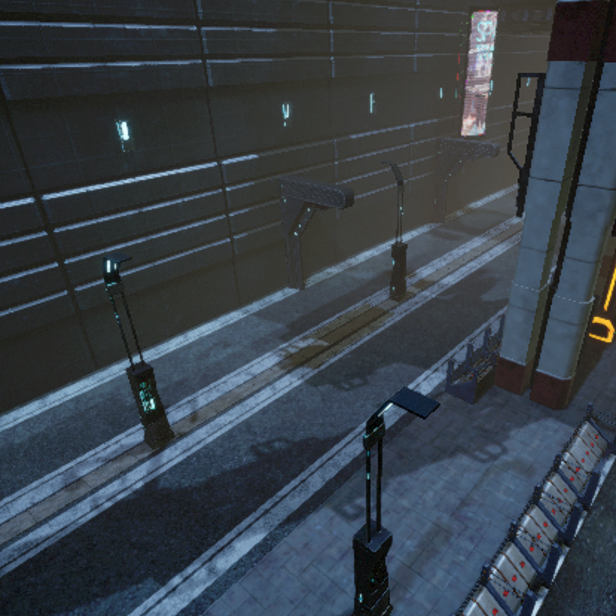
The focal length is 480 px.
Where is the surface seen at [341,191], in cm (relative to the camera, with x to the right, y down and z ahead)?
(132, -423, 1760)

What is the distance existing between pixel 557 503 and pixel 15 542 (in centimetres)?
1220

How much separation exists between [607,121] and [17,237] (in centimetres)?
1528

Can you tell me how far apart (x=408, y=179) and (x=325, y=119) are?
24.3 ft

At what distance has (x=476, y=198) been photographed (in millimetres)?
33136

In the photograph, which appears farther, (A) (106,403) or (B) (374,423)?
(A) (106,403)

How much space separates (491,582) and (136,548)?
7567 mm

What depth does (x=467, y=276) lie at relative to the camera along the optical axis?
22124 millimetres

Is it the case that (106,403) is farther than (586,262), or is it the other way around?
(106,403)

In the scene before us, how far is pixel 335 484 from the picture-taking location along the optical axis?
1175 centimetres

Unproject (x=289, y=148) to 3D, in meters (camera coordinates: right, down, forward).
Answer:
(-0.63, -6.46, 19.95)

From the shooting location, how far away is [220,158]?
18338mm

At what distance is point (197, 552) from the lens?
34.3 feet

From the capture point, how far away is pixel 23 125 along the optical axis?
542 inches

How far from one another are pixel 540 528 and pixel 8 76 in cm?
1652

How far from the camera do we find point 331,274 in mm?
23179

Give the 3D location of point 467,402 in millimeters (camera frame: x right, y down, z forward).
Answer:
(4959, 2923, 14047)

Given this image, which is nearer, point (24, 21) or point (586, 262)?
point (586, 262)

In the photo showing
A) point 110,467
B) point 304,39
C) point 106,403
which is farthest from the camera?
point 304,39

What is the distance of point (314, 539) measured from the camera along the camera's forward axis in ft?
34.2

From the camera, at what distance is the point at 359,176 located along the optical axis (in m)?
23.4

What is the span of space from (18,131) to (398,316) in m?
13.4

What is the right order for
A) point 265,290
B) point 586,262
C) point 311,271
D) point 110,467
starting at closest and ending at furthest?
point 586,262 → point 110,467 → point 265,290 → point 311,271
